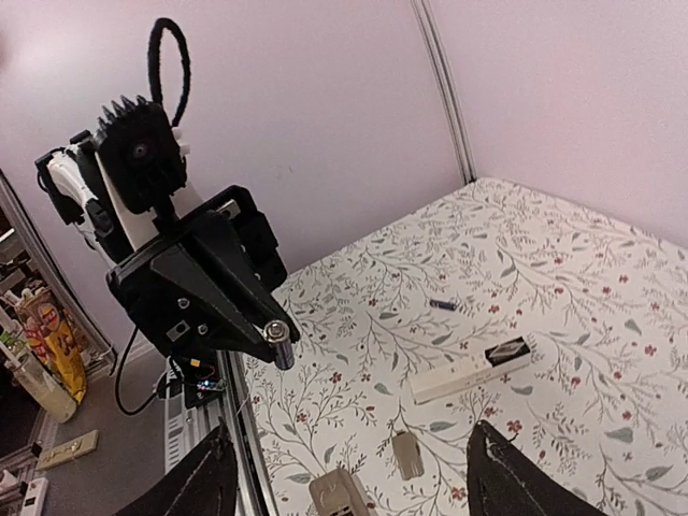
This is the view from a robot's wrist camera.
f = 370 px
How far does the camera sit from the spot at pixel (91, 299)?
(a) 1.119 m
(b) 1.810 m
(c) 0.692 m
(c)
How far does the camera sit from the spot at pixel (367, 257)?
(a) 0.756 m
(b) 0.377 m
(a)
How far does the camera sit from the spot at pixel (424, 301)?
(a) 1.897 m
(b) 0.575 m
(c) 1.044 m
(b)
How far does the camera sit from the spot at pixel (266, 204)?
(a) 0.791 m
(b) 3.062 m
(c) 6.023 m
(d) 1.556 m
(a)
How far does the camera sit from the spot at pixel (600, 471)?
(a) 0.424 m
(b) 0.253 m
(b)
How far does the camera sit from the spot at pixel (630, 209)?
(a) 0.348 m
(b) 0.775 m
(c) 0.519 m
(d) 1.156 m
(c)
